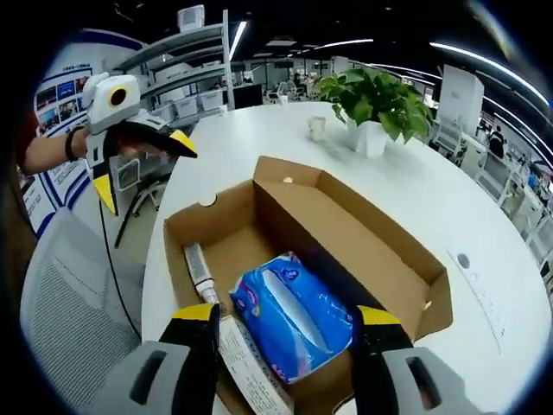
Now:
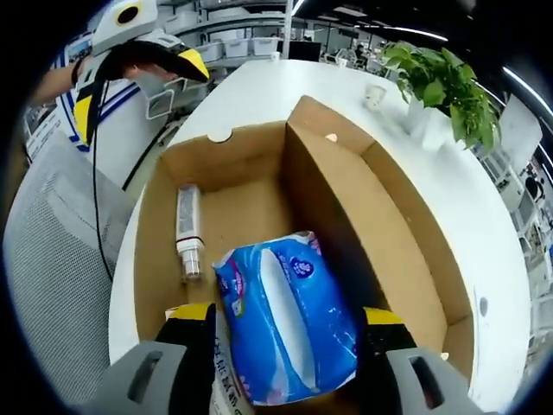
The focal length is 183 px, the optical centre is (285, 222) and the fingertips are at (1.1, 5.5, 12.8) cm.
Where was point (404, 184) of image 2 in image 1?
[352, 196]
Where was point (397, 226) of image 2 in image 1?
[354, 227]
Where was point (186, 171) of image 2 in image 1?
[187, 233]
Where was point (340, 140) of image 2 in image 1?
[295, 180]
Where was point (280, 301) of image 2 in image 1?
[283, 297]
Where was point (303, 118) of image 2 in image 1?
[264, 173]
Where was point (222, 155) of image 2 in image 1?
[213, 214]
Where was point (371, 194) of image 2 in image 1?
[328, 213]
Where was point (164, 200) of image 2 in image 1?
[177, 257]
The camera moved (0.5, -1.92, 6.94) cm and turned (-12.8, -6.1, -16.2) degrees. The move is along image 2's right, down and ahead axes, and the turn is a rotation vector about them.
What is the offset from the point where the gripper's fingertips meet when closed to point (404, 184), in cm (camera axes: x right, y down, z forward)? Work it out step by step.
Match in image 1: (352, 196)
Lens distortion: too large to triangulate
Estimated depth ~ 20.8 cm
Right of the camera ~ 16.3 cm
Down from the camera ~ -5.2 cm
From the fingertips = (right, down, depth) - fingertips = (16.3, -5.2, 20.8) - (1.1, 5.5, 12.8) = (15.2, -10.7, 8.0) cm
Would the fingertips close on that exact spot? no
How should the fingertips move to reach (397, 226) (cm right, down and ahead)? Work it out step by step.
Match in image 1: (354, 227)
Lens distortion: too large to triangulate
Estimated depth ~ 18.0 cm
Right of the camera ~ 12.7 cm
Down from the camera ~ 0.5 cm
From the fingertips = (right, down, depth) - fingertips = (12.7, 0.5, 18.0) - (1.1, 5.5, 12.8) = (11.6, -5.0, 5.2) cm
Would the fingertips close on that exact spot? no
